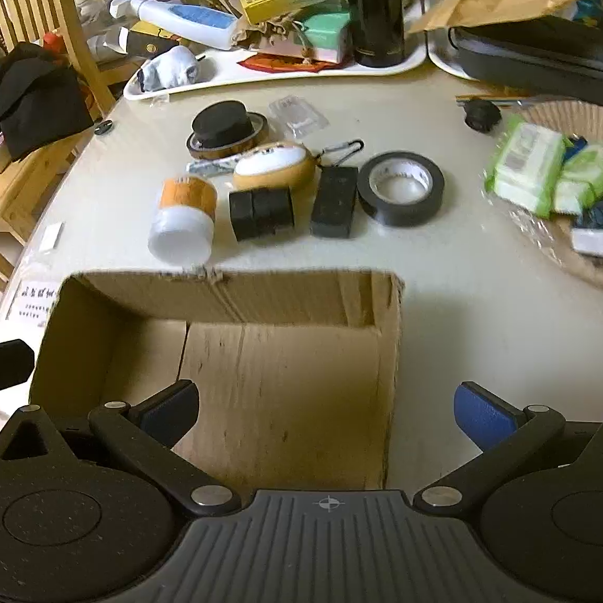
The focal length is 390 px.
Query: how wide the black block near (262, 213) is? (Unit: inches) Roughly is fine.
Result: 2
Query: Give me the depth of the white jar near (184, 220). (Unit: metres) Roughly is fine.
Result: 0.28
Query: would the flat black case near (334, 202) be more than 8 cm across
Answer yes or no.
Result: No.
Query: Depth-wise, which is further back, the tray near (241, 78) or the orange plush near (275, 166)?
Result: tray
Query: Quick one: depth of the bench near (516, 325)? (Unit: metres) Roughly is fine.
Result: 0.26
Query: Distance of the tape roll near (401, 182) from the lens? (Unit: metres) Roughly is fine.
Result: 0.33
